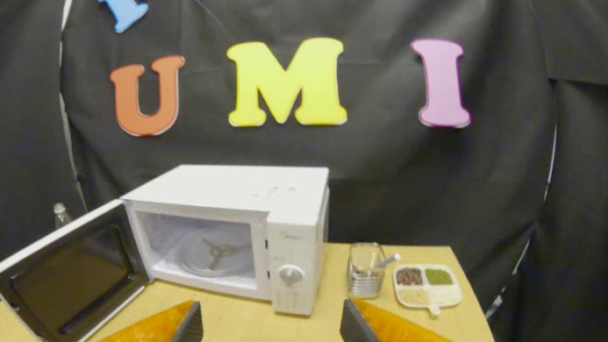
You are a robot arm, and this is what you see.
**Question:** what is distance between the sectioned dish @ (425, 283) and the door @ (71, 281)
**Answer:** 29.1in

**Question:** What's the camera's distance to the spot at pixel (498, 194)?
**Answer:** 31.1in

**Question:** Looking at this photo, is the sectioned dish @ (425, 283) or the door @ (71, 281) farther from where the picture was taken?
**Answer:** the sectioned dish

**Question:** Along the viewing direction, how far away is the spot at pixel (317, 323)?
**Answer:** 18.2in

